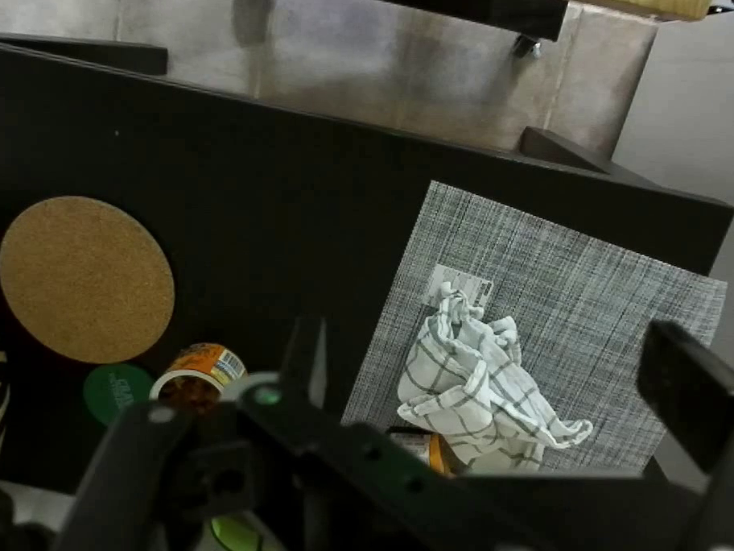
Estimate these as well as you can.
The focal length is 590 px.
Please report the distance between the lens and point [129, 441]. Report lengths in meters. Around 0.10 metres
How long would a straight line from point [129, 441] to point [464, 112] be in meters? Around 1.41 metres
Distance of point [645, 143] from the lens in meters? Around 1.23 metres
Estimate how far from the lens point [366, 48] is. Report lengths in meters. Around 1.38 metres
